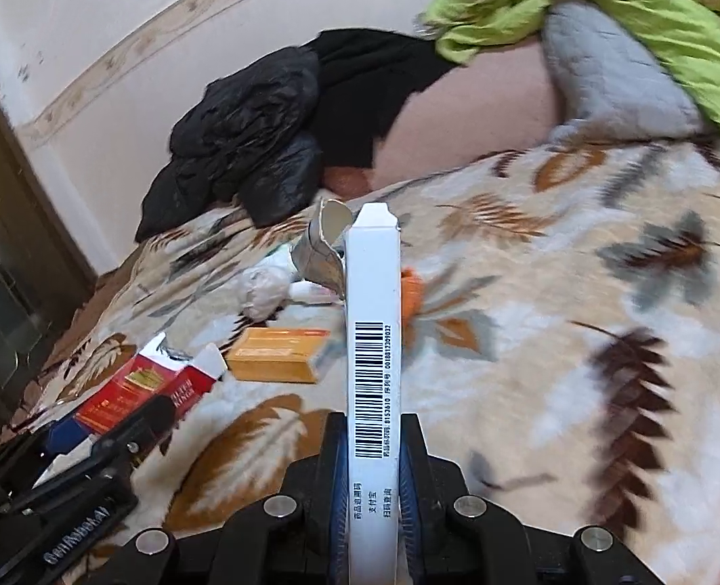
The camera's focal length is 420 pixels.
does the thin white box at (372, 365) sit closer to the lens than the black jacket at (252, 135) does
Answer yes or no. Yes.
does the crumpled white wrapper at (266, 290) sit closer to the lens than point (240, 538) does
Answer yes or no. No.
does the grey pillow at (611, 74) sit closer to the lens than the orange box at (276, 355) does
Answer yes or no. No.
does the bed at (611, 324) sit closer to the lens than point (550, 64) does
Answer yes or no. Yes.
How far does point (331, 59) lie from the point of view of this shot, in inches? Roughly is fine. 30 in.
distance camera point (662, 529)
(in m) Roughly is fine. 0.14 m.
